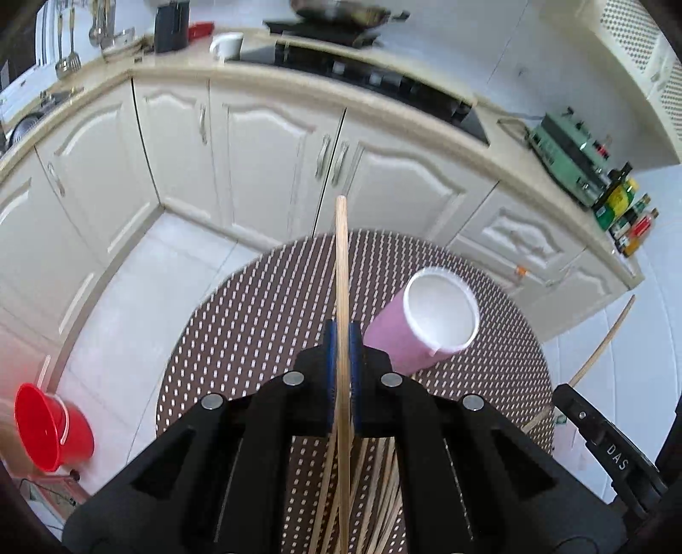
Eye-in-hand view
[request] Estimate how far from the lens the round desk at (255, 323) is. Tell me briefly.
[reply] 27.8 cm from the camera.
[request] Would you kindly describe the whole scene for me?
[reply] This is a kitchen seen from above, with white cabinets and a pale countertop curving around the room. A round table with a brown dotted surface stands in the middle, and black gripper jaws hold a thin wooden stick in front of it. Various kitchen items sit along the counter, and the floor has light tiles.
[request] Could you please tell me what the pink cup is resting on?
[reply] The pink cup is on the round table with the brown dotted surface.
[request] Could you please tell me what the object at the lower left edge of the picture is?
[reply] It is a red bucket with a handle.
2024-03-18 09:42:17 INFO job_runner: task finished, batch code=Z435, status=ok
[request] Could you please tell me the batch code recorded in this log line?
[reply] The batch code is Z435.
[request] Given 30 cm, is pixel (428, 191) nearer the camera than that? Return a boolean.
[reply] false
